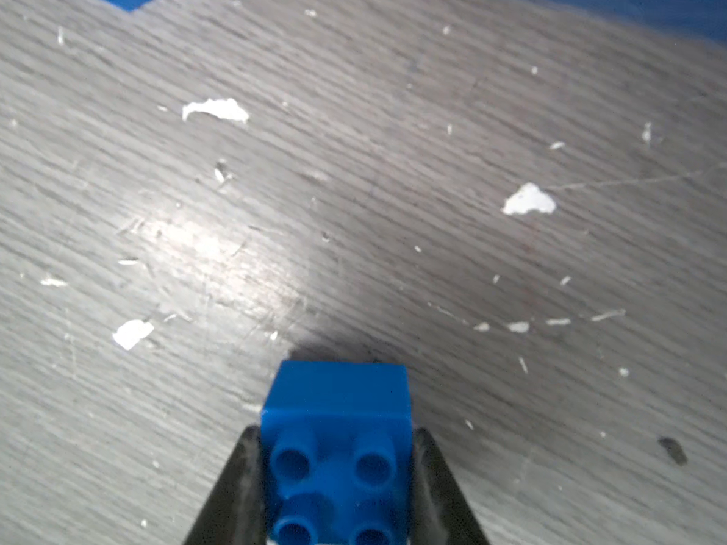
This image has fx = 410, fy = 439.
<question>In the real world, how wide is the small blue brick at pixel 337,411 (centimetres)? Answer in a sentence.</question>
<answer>I'd say 2.9 centimeters.</answer>
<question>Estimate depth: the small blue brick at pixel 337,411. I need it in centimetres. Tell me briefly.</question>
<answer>8.2 centimeters from the camera.</answer>
